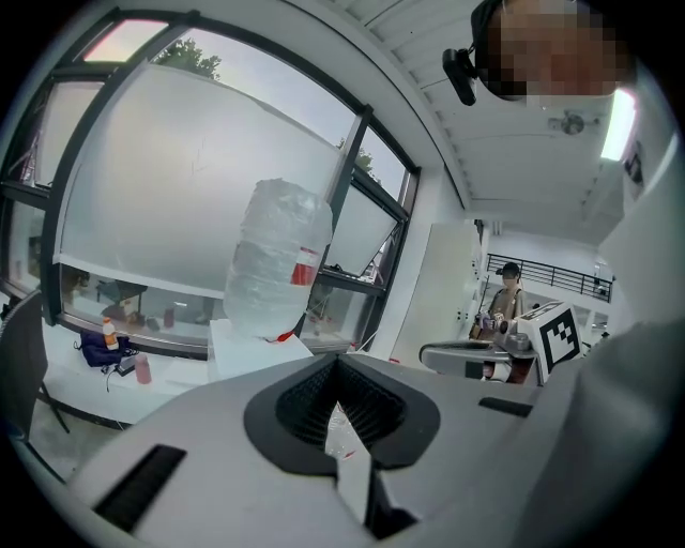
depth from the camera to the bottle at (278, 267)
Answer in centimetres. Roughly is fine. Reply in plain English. The camera's distance to the bottle at (278, 267) comes out to 37cm.
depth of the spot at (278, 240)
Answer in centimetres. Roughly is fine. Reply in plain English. The camera's distance to the spot at (278, 240) comes out to 37cm.
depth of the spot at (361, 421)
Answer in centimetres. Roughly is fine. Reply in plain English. The camera's distance to the spot at (361, 421) comes out to 8cm.
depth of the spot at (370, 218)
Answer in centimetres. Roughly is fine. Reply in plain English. The camera's distance to the spot at (370, 218) comes out to 143cm.
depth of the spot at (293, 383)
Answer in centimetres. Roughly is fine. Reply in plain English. The camera's distance to the spot at (293, 383) comes out to 7cm.
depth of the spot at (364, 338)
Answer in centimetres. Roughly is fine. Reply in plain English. The camera's distance to the spot at (364, 338) comes out to 167cm.
